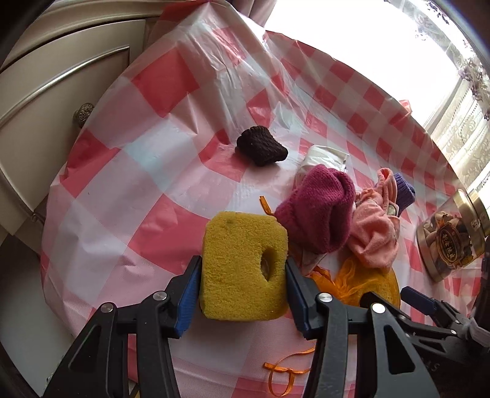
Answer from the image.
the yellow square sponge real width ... 4.7 cm.
